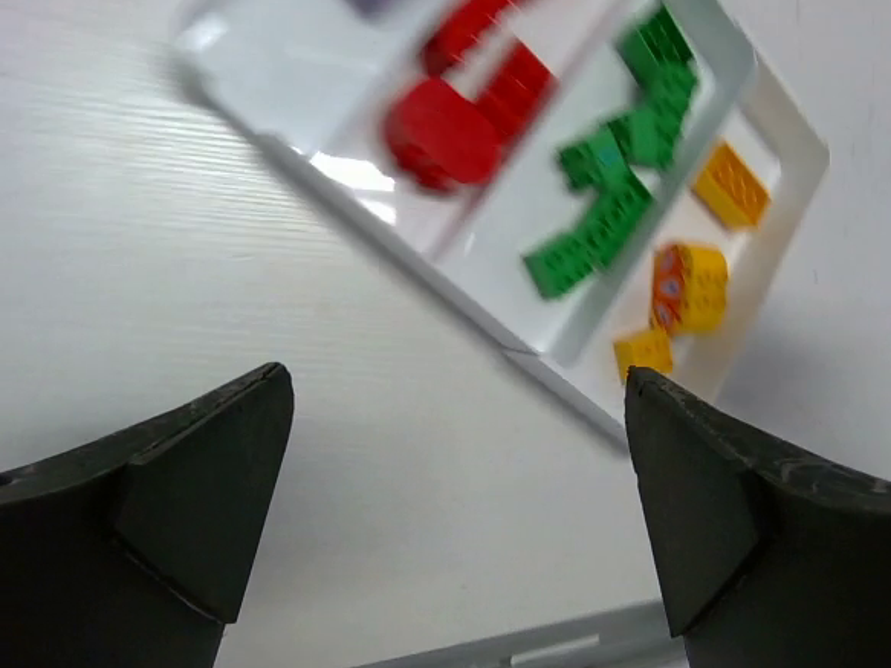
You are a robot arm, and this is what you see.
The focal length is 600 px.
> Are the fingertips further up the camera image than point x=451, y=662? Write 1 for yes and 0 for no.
1.
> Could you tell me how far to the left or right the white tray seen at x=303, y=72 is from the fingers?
3.4 in to the left.
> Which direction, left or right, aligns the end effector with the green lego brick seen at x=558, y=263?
Right.
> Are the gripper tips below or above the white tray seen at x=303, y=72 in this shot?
Below.
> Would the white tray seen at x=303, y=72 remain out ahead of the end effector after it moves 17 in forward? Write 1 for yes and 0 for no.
0
